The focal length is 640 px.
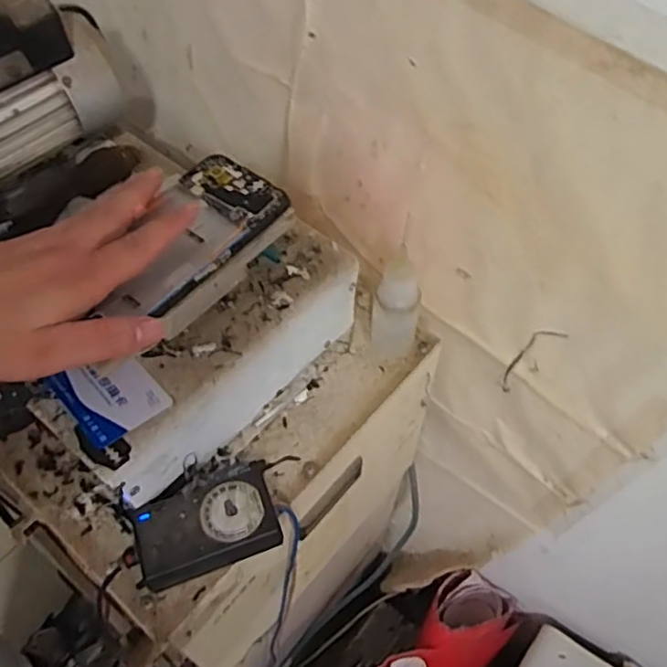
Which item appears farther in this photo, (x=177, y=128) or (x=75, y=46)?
(x=177, y=128)

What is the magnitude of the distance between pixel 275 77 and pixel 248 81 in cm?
3.6

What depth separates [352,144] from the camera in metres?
0.552

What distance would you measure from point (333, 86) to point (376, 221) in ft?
0.409

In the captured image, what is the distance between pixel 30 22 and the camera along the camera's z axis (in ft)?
1.656

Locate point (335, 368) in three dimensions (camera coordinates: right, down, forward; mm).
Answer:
(2, 28, 517)

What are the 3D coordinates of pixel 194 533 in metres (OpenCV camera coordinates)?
(-0.089, 0.128, 0.410)

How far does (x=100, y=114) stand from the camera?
0.588 metres

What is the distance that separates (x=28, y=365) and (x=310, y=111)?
1.112 ft

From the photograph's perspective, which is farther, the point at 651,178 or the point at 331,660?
the point at 331,660

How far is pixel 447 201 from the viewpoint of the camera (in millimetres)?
516

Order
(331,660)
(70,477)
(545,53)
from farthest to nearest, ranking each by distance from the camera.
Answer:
(331,660), (70,477), (545,53)

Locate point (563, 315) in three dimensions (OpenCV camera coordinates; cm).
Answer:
(17.9, -1.4, 49.9)

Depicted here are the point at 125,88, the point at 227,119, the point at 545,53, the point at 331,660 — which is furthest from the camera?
the point at 331,660

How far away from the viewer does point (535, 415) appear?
1.977 feet

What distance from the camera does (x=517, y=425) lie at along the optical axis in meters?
0.638

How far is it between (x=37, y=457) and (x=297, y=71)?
1.223 feet

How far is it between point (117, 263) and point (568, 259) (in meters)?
0.307

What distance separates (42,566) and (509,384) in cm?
125.6

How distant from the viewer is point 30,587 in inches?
55.61

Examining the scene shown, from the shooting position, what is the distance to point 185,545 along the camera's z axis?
0.407m

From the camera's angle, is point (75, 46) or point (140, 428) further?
point (75, 46)

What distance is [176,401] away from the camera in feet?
1.355
